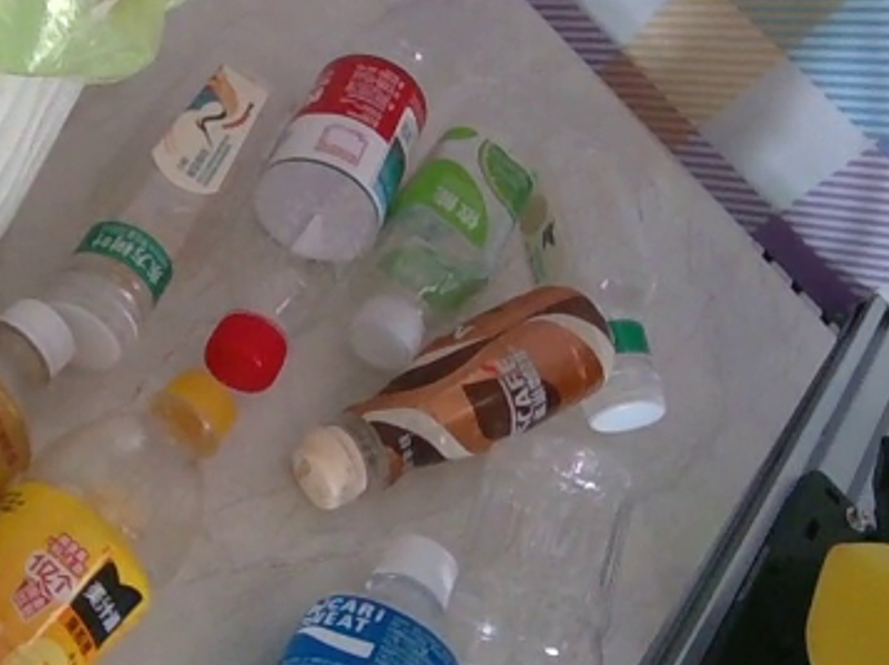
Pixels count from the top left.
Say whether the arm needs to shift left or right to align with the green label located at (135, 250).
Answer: left
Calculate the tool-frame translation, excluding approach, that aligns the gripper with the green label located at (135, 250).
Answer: 7.0 cm left, 10.6 cm down
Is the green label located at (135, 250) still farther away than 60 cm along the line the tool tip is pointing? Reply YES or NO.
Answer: NO
